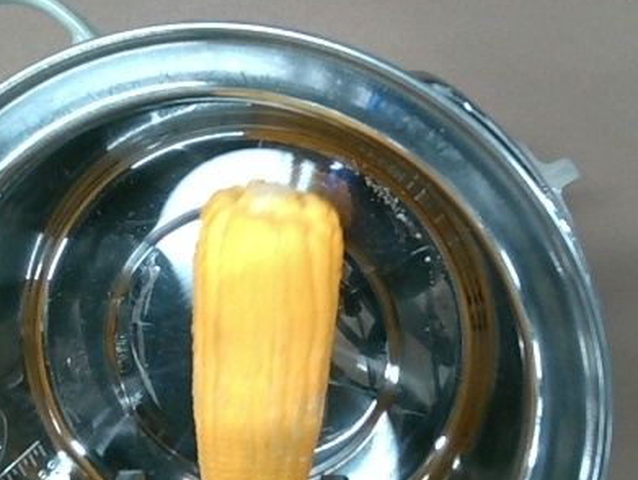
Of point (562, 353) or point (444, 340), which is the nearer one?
point (562, 353)

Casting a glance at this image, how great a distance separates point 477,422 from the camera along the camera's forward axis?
0.765 ft

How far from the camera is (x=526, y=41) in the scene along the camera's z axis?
0.302 m

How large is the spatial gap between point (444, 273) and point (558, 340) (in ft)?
0.198

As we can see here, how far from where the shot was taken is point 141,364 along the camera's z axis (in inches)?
10.86

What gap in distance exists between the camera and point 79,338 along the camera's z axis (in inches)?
10.41

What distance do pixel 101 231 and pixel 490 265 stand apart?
0.497 ft

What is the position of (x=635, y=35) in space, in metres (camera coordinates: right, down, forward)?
(0.143, -0.092, 0.300)

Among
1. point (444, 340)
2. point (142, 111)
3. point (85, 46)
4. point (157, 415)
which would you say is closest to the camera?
point (85, 46)

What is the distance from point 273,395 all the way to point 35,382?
119mm

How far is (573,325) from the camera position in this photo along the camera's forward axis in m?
0.184

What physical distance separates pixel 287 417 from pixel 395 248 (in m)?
0.085

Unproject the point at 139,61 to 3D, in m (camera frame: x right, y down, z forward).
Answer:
(-0.053, -0.052, 0.185)

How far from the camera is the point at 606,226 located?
0.309 metres

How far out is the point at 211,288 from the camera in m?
0.193

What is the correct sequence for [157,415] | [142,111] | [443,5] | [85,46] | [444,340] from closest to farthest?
1. [85,46]
2. [142,111]
3. [444,340]
4. [157,415]
5. [443,5]

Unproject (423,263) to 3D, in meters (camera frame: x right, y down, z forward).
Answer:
(0.040, 0.010, 0.247)

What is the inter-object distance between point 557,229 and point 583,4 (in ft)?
0.550

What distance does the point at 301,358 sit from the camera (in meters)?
0.196

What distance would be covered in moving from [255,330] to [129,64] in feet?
0.287

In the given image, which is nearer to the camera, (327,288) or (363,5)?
(327,288)

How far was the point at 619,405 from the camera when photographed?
0.318m

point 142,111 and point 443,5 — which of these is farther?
point 443,5
